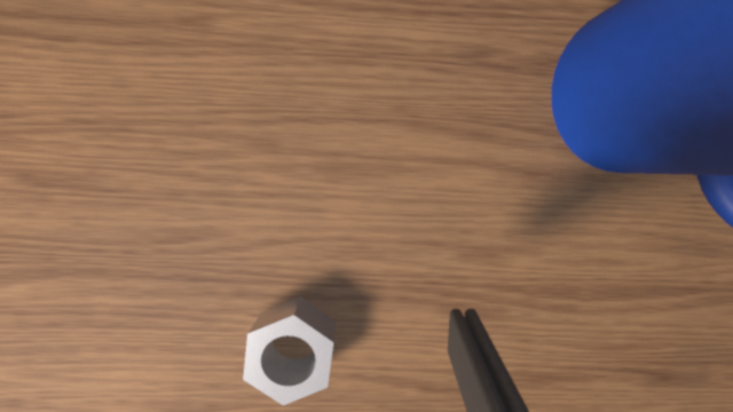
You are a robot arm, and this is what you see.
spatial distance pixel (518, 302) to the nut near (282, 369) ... 0.105 metres
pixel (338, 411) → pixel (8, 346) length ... 0.141 metres
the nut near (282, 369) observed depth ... 0.127 metres
